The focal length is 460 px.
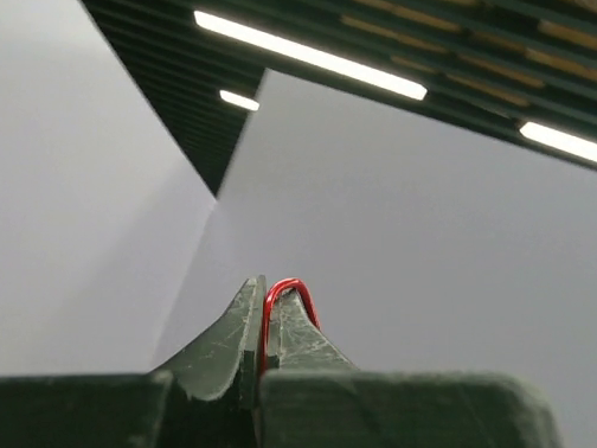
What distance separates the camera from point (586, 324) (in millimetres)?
733

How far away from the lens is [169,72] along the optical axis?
3.26 meters

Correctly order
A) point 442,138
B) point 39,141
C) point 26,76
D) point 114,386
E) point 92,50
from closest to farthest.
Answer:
point 114,386, point 26,76, point 39,141, point 92,50, point 442,138

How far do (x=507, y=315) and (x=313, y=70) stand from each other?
2.30m

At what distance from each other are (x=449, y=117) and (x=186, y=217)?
2.19 metres

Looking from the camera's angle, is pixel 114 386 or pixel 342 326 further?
pixel 342 326

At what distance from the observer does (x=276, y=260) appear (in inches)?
30.07

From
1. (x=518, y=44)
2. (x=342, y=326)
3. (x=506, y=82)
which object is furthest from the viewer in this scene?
(x=506, y=82)

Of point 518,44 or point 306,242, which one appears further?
point 518,44

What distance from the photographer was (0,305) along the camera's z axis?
0.40 m

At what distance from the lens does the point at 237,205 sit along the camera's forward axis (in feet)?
2.59

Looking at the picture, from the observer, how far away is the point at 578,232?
77.3 centimetres

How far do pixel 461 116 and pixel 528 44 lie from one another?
529mm

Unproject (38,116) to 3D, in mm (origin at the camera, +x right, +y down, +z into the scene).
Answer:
(-229, -95, 404)

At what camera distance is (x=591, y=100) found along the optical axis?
2326 millimetres

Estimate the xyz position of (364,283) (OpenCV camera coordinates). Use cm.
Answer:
(10.6, 9.7, 75.3)

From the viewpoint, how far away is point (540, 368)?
71.8 centimetres

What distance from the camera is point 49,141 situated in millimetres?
423

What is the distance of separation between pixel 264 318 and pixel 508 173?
79.5cm

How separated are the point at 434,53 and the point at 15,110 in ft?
7.84

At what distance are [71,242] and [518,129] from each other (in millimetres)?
2589

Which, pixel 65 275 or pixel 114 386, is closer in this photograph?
pixel 114 386

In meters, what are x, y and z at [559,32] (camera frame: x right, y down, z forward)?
(1.187, -0.869, 2.134)
